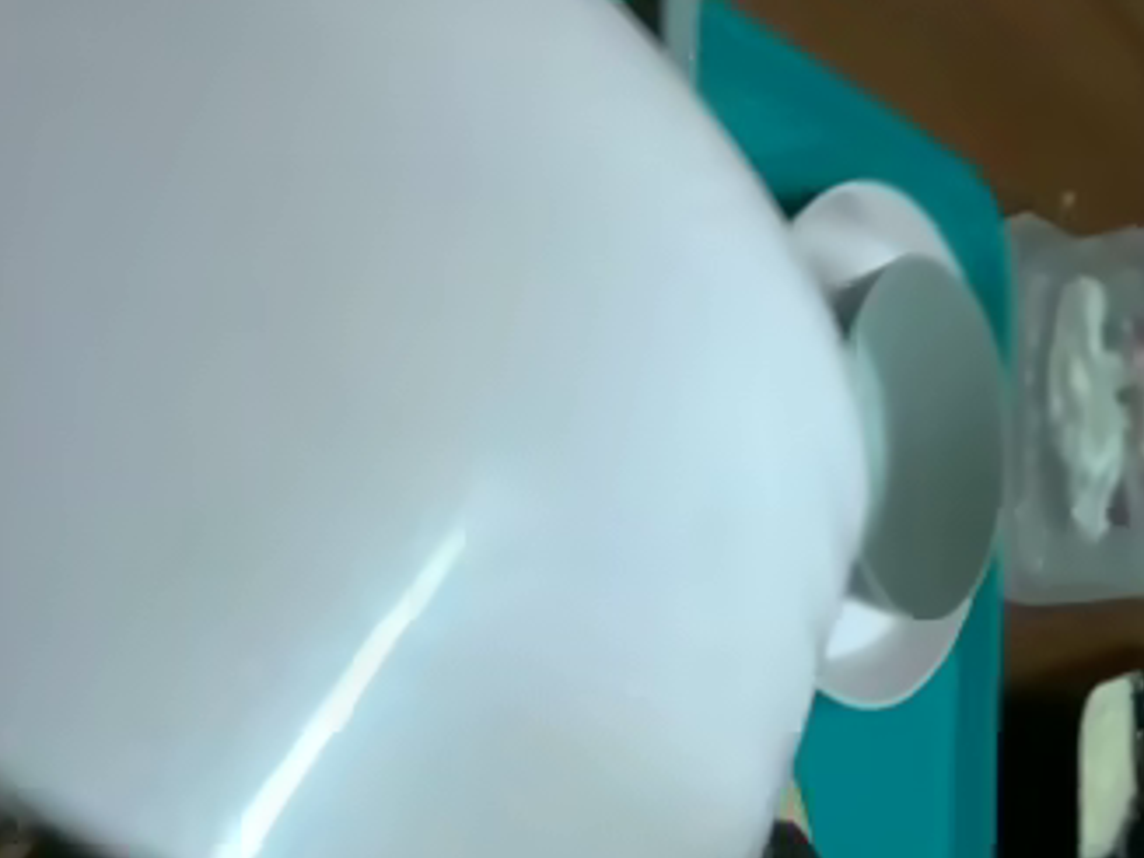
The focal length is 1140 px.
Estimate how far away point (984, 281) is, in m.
0.51
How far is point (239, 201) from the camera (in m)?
0.07
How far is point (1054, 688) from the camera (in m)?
0.60
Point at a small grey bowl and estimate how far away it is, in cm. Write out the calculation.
Position in the image: (918, 337)
Opposite edges: (912, 257), (938, 616)
Size in the image = sqrt((938 - 912)^2 + (616 - 257)^2) = 360 px
Actual size ≈ 12.6 cm
Distance from the camera = focal length * actual size / size in the image = 1140 * 12.6 / 360 = 39.9 cm
